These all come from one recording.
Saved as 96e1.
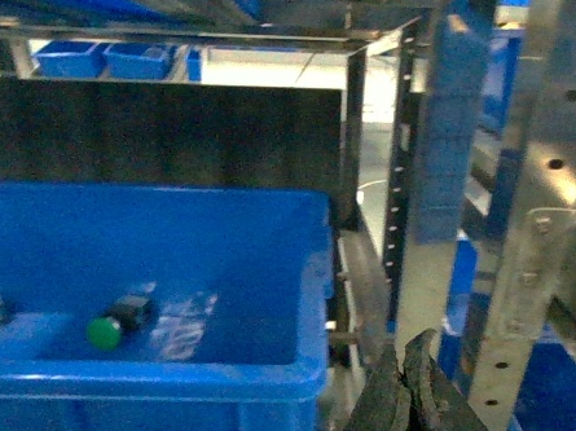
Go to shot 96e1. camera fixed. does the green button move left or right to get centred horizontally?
right
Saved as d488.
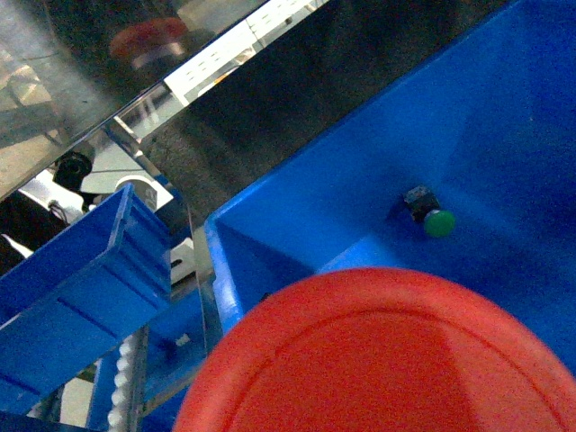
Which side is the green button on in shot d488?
right
